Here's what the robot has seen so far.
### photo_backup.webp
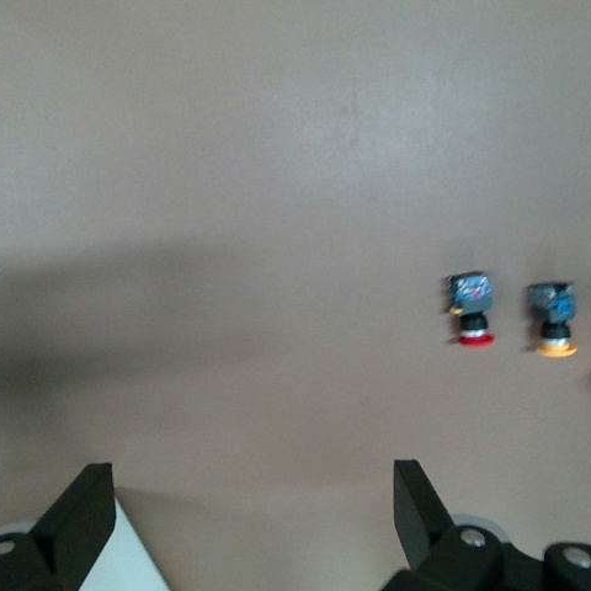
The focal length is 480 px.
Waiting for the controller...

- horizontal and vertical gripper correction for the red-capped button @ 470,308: Right by 21 centimetres, up by 1 centimetre.
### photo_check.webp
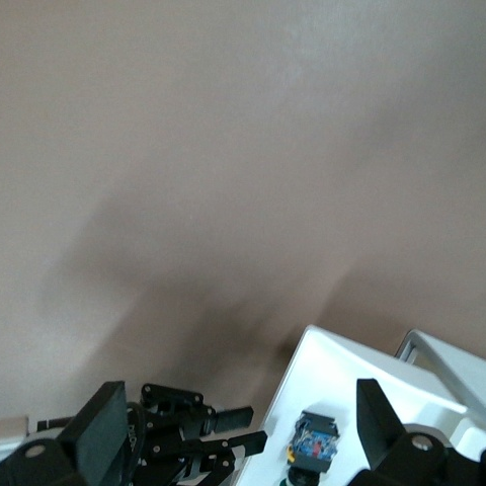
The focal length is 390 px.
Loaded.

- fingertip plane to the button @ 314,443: 16 centimetres.
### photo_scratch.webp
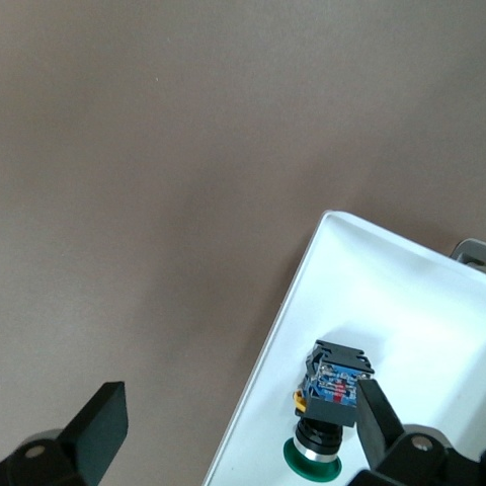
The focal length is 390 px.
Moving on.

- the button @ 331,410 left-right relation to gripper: Right.
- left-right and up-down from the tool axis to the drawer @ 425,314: Right by 11 centimetres, up by 1 centimetre.
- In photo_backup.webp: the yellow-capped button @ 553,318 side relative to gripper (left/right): Right.
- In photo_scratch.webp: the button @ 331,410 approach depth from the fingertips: 6 centimetres.
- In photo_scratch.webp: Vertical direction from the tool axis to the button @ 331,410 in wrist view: Down.
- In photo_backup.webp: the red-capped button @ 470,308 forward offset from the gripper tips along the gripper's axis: 34 centimetres.
